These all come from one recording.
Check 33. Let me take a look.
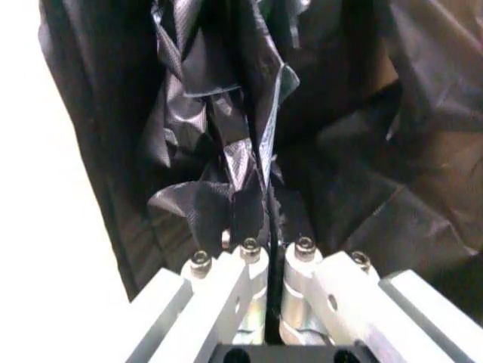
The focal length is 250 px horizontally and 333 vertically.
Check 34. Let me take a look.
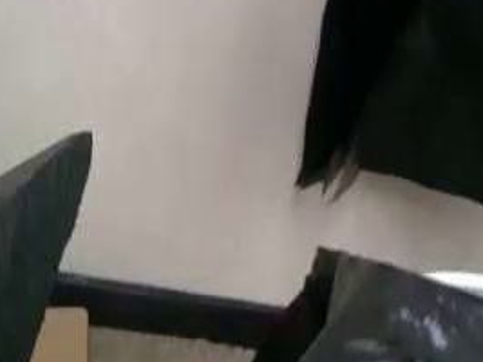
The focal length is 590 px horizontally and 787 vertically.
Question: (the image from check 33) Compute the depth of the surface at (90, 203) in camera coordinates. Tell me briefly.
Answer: I'd estimate 24.8 cm.

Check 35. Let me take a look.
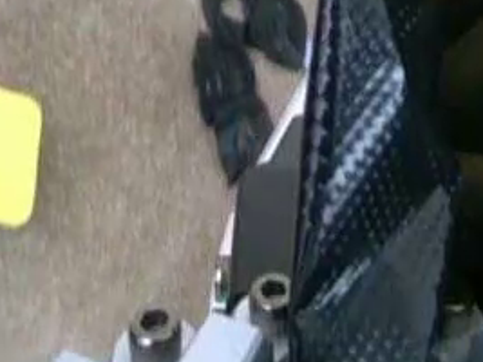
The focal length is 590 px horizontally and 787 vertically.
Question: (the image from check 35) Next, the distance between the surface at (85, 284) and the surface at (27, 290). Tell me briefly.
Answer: Roughly 4.0 cm in a straight line.

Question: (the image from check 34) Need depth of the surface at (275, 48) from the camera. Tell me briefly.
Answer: Somewhere near 55.6 cm.

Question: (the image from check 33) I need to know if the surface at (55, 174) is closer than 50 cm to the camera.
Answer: Yes.

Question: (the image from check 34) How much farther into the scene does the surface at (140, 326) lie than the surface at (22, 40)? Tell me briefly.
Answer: Looks like 13.5 cm.

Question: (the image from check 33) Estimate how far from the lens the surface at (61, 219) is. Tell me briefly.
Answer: It's about 24.0 cm away.

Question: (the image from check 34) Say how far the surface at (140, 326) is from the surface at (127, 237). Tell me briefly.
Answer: About 9.0 cm, straight-line.

